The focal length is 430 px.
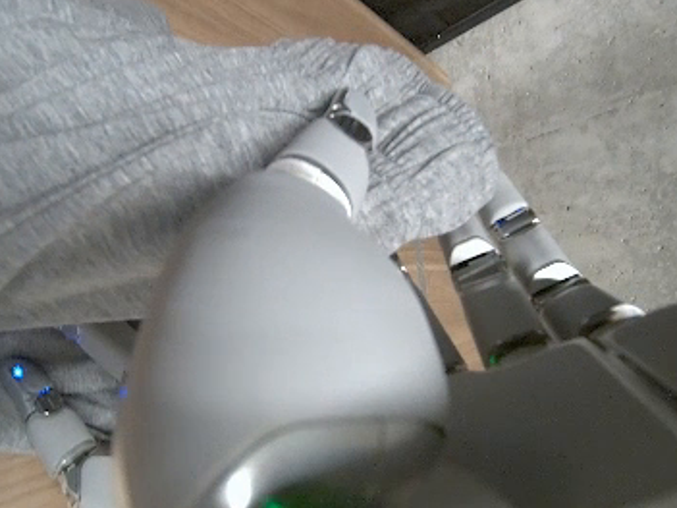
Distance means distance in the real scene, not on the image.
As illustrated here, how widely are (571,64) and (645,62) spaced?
0.324 feet

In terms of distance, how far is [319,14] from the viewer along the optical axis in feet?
1.718

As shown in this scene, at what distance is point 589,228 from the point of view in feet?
2.360

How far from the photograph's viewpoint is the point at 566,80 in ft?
2.424

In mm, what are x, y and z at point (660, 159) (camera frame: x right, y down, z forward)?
(480, -128, 668)

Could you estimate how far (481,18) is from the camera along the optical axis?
2.286 feet

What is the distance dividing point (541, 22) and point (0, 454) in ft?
2.847

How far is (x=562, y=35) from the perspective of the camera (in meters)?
0.734

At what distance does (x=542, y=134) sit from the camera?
30.17 inches

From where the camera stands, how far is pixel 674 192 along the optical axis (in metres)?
0.657

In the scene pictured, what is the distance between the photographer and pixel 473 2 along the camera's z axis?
2.180 ft

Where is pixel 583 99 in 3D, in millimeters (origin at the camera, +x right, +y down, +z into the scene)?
(397, -229, 727)

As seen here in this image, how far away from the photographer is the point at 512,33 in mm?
776

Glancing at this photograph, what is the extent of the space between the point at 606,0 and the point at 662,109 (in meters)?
0.176

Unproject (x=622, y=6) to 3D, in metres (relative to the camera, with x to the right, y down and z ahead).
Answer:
(0.427, -0.341, 0.684)
